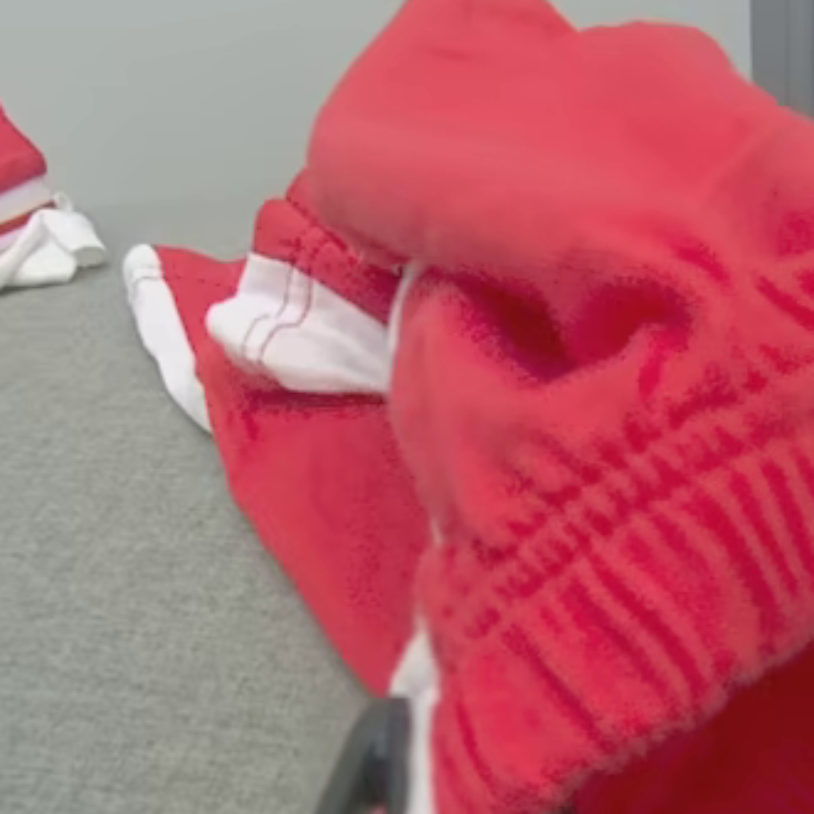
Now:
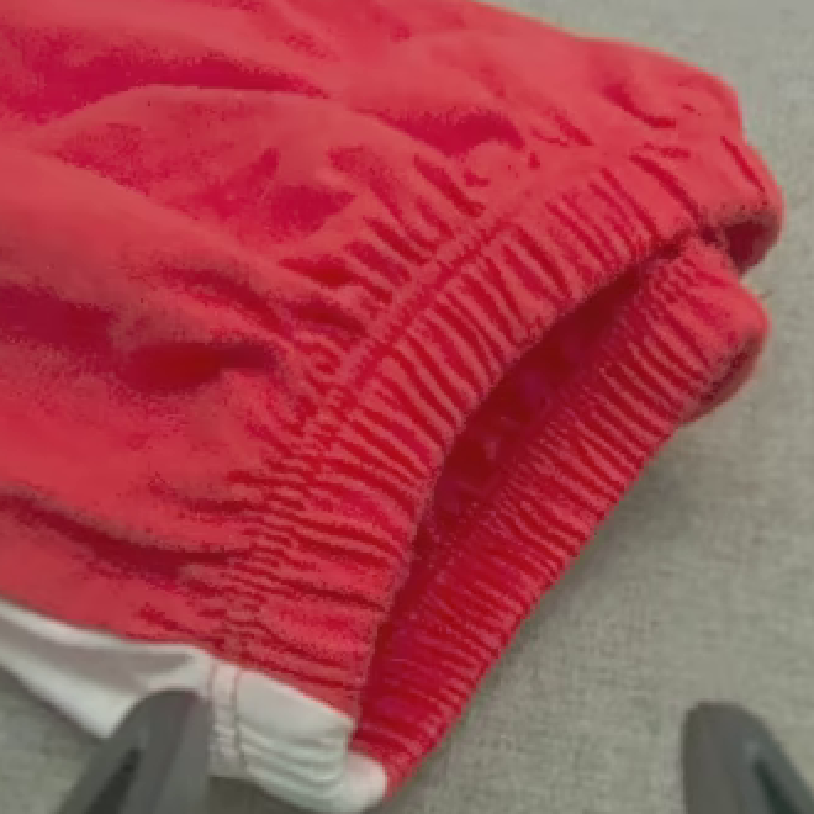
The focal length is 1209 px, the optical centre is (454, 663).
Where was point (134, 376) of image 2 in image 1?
moved
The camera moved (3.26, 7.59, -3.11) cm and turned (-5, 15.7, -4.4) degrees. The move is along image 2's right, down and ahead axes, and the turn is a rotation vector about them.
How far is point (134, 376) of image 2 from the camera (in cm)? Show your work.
Same point in image 1: it moved, so can't triangulate
Depth ≈ 13.6 cm
